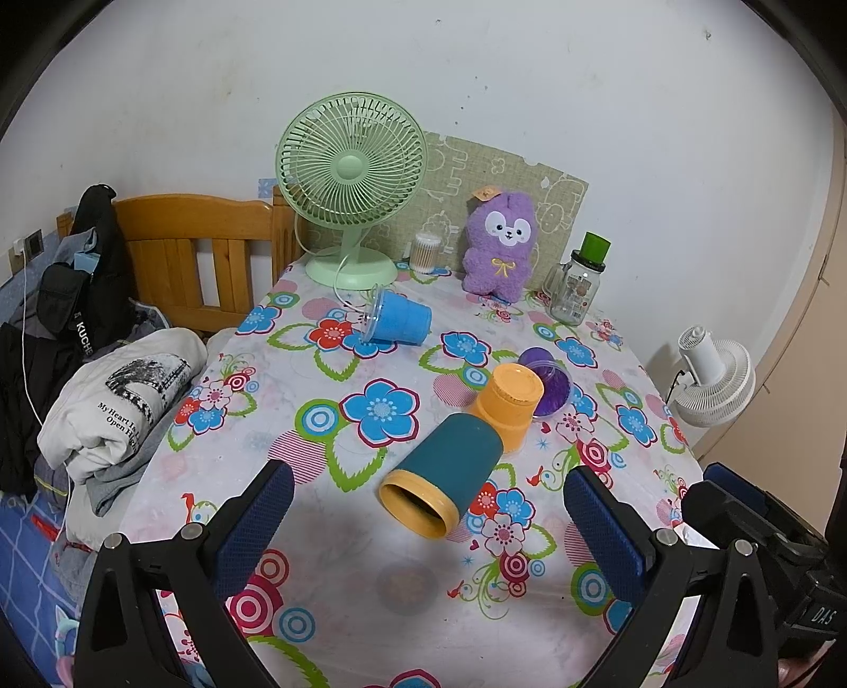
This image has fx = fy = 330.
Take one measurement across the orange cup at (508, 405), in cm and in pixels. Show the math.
Real size: about 5.7 cm
Endpoints: (483, 389), (532, 421)
Size in the image = sqrt((532 - 483)^2 + (421 - 389)^2) = 59 px
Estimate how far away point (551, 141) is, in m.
0.500
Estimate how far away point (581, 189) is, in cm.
56.1
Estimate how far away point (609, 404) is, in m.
0.435
